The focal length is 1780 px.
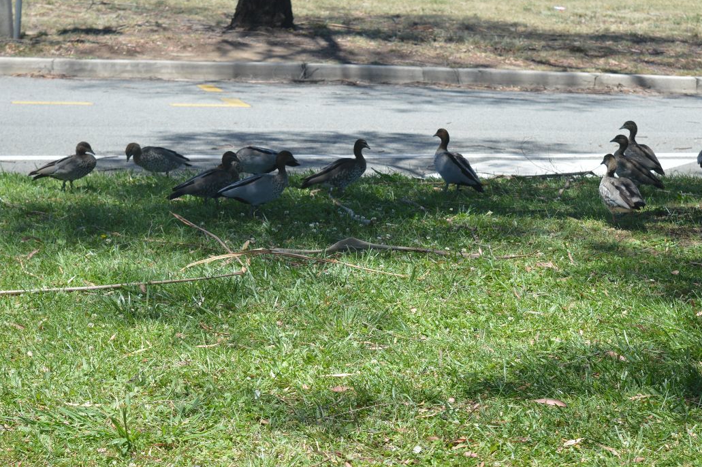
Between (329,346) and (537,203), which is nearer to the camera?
(329,346)

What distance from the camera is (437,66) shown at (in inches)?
1143

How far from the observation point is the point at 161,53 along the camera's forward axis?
2894cm

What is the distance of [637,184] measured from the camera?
15552 mm

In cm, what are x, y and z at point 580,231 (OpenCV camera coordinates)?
(163, -1, 1265)

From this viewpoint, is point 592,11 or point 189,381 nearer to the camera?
point 189,381

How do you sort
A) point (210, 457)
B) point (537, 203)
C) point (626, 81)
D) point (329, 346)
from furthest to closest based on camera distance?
point (626, 81) > point (537, 203) > point (329, 346) > point (210, 457)

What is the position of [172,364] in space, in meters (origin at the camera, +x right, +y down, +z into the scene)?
(-0.84, 0.61, 8.34)

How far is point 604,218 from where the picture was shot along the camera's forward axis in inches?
526

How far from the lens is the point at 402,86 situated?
27533 mm

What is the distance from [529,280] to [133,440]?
403 centimetres

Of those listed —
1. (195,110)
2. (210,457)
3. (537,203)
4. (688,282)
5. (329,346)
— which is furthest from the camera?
(195,110)

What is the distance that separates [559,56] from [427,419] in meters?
24.2

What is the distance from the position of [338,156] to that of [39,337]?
31.9 ft

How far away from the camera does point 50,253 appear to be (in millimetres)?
11079

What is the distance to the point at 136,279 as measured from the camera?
10115 millimetres

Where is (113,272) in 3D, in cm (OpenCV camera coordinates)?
(-138, 23, 1033)

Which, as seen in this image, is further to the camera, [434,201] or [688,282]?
[434,201]

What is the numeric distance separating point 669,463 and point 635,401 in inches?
35.6

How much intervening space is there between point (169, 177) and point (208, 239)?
3.90m

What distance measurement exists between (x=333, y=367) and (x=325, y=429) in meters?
1.09

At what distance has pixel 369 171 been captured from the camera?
16798 mm

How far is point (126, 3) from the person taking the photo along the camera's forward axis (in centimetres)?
3663
